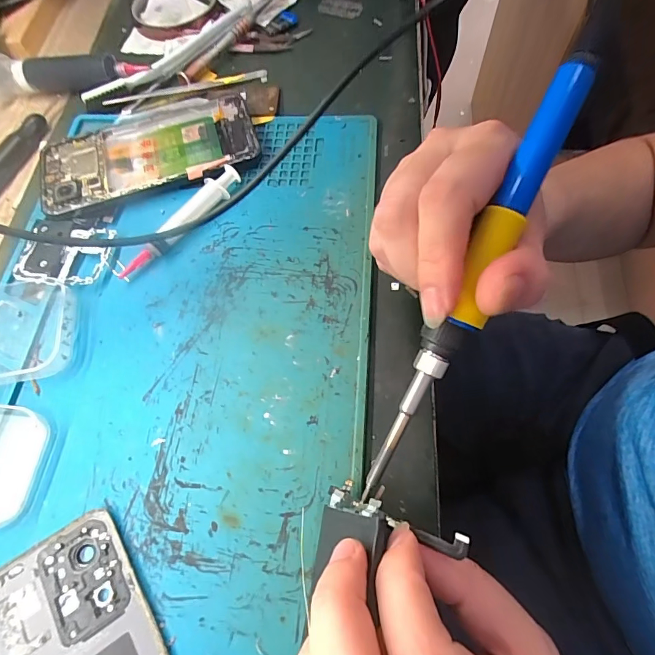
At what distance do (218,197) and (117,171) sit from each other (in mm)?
85

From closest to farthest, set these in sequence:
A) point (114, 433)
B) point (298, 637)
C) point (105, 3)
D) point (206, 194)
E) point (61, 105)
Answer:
point (298, 637), point (114, 433), point (206, 194), point (61, 105), point (105, 3)

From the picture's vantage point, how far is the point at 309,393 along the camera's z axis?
9.01 inches

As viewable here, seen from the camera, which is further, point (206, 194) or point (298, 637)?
point (206, 194)

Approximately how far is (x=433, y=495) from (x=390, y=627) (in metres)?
0.094

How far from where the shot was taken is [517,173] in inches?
6.02

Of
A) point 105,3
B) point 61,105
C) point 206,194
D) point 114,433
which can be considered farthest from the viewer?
point 105,3

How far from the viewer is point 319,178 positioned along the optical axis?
28.9cm

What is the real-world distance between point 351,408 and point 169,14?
0.431 metres

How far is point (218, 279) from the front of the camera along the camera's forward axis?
0.864 ft

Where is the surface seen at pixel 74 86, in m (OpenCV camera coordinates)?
(-0.221, -0.211, 0.351)

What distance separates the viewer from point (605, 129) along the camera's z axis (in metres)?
1.002

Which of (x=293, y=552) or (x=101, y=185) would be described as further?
(x=101, y=185)

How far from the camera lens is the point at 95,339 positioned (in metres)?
0.252

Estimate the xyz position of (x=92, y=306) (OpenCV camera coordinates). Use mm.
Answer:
(-152, -13, 260)

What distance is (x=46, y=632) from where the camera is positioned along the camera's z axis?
186 millimetres

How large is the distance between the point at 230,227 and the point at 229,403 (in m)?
0.123

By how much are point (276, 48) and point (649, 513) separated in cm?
47.6

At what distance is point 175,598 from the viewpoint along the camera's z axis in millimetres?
193

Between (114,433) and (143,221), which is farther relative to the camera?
(143,221)

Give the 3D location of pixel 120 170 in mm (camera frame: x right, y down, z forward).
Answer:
(-153, -116, 296)

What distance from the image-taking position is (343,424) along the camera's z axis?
220 millimetres

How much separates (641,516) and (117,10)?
63.6cm
